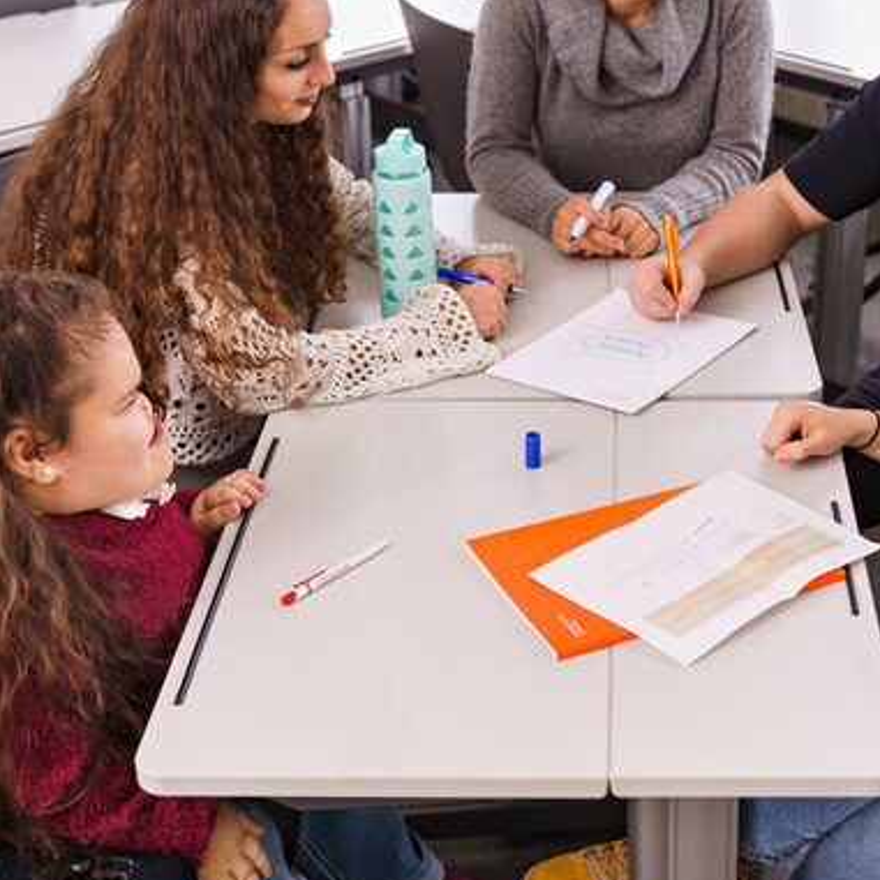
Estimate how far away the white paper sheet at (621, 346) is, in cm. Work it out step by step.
Edges: (489, 374), (755, 326)
Actual size ≈ 35.2 cm
Size in pixels = √((755 - 489)² + (374 - 326)²) = 270 px
Focal length ≈ 1580 px
Distance = focal length × actual size / size in pixels = 1580 × 35.2 / 270 = 206.0 cm
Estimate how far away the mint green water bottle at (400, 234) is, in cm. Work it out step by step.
Edges: (396, 127), (409, 299)
Actual size ≈ 23.2 cm
Size in pixels = √((409 - 396)² + (299 - 127)²) = 172 px
Distance = focal length × actual size / size in pixels = 1580 × 23.2 / 172 = 213.1 cm
